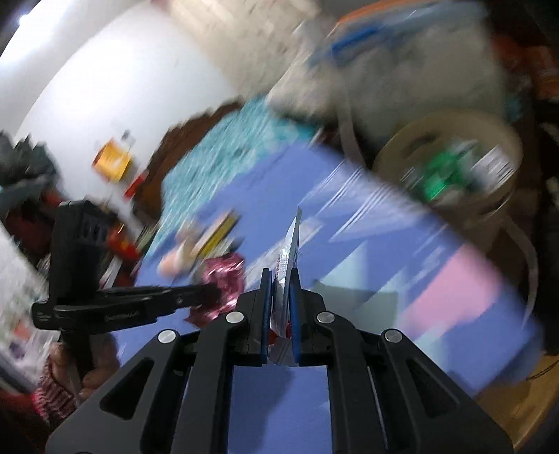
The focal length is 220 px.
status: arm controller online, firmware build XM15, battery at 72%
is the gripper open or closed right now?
nearly closed
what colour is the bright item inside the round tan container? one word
green
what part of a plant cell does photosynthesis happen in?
the chloroplast
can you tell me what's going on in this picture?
a black gripper is reaching over a surface with a blue patterned cover in a cluttered room, with a round tan container off to the right.
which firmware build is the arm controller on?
build XM15
Of point 250,215 and the tan bin at 452,160, which sits deeper in the scene? Tell me briefly.
Point 250,215.
Is point 224,46 or point 250,186 the nearer one? Answer in a sentence.
That would be point 250,186.
